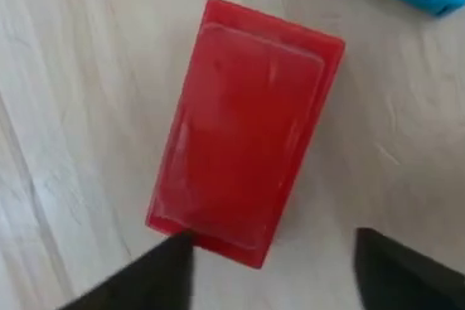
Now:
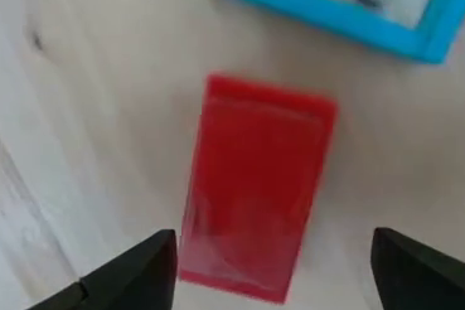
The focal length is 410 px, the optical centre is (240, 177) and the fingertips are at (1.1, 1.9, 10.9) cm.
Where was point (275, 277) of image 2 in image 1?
[254, 234]
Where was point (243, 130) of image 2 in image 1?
[236, 60]
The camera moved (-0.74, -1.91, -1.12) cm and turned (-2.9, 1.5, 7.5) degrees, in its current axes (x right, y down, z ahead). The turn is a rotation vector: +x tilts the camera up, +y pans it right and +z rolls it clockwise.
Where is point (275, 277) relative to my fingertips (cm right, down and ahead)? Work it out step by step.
Match in image 1: (254, 234)
Lens distortion: small
Without the rotation = (254, 234) rotated by (2.9, -1.5, -7.5) degrees = (249, 211)
Disparity in y = 211 - 277 = -66 px
Pixels from centre = 211 - 177 = 34 px
Depth = (focal length · move down - pixels from centre · move ahead) / disparity = (410 · (-1.91) - 34 · (-1.12)) / (-66) = (-783.1 - (-38.08)) / (-66) = -745.02 / (-66) = 11.3 cm
Right of the camera = (x - centre x) · depth / focal length = (275 - 240) · 11.3 / 410 = 1.0 cm
Down from the camera = (y - centre y) · depth / focal length = (277 - 177) · 11.3 / 410 = 2.8 cm
Offset = (right, down, depth) - fingertips = (1.0, 2.8, 11.3) - (1.1, 1.9, 10.9) = (-0.1, 0.9, 0.4) cm
Between the fingers? yes
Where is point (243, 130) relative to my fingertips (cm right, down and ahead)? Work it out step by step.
Match in image 1: (236, 60)
Lens distortion: small
Without the rotation = (236, 60) rotated by (2.9, -1.5, -7.5) degrees = (208, 39)
Disparity in y = 39 - 130 = -91 px
Pixels from centre = 39 - 177 = -138 px
Depth = (focal length · move down - pixels from centre · move ahead) / disparity = (410 · (-1.91) - (-138) · (-1.12)) / (-91) = (-783.1 - 154.56) / (-91) = -937.66 / (-91) = 10.3 cm
Right of the camera = (x - centre x) · depth / focal length = (243 - 240) · 10.3 / 410 = 0.1 cm
Down from the camera = (y - centre y) · depth / focal length = (130 - 177) · 10.3 / 410 = -1.2 cm
Offset = (right, down, depth) - fingertips = (0.1, -1.2, 10.3) - (1.1, 1.9, 10.9) = (-1.0, -3.1, -0.6) cm
Between the fingers? no
